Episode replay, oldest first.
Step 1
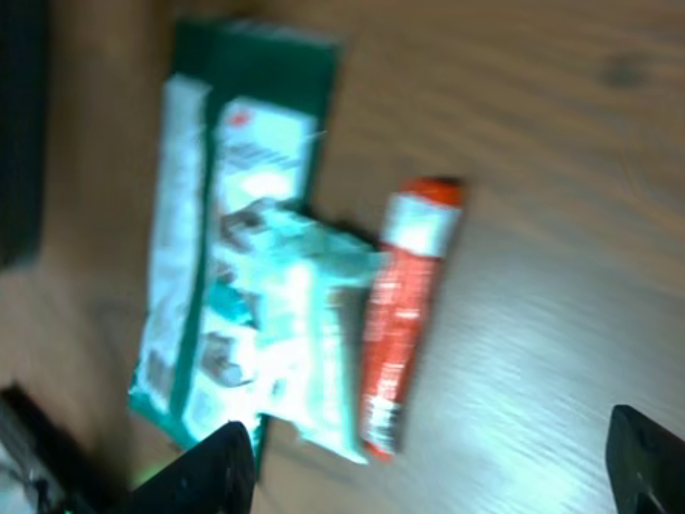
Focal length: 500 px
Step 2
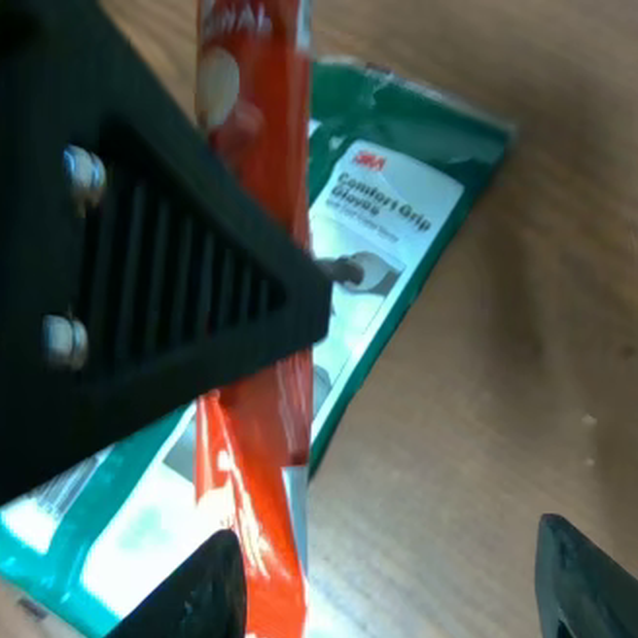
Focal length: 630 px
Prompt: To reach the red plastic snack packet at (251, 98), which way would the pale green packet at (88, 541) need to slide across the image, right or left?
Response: right

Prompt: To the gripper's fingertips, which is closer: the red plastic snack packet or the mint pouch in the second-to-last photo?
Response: red plastic snack packet

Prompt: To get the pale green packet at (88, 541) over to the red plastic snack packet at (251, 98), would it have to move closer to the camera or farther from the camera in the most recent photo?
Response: closer

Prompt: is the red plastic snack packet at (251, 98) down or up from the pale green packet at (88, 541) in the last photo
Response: up

